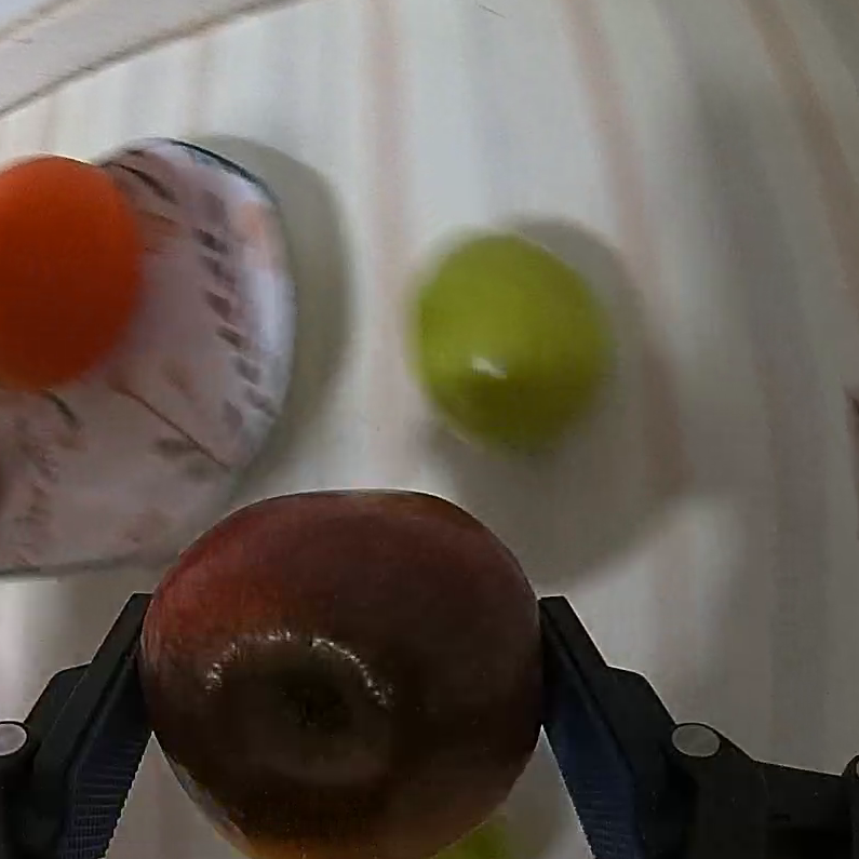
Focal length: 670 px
required jaw opening for the green apple at x=510, y=337	54 mm
the green apple at x=510, y=337 or the small orange at x=36, y=268 nearer camera	the green apple
